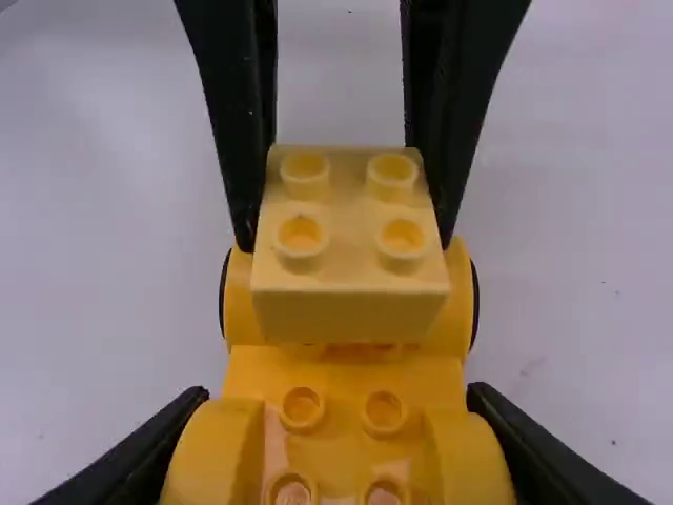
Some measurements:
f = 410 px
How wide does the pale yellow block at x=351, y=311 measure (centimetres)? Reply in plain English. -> The pale yellow block at x=351, y=311 has a width of 3.2 centimetres.
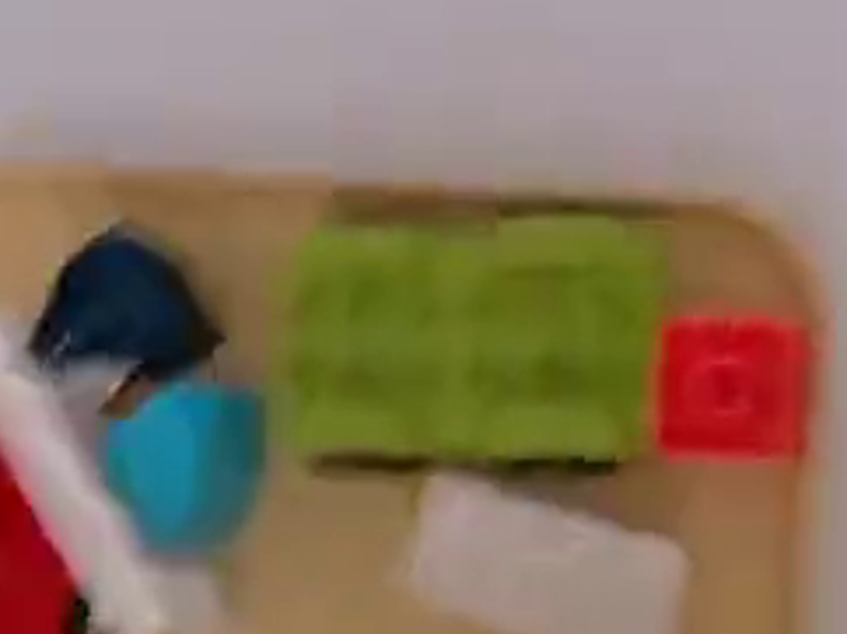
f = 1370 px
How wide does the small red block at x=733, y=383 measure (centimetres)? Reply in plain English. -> The small red block at x=733, y=383 has a width of 3.5 centimetres.
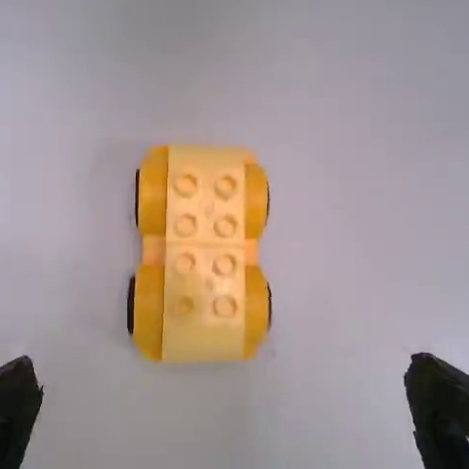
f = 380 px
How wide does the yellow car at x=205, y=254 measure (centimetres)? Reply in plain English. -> The yellow car at x=205, y=254 has a width of 5.1 centimetres.
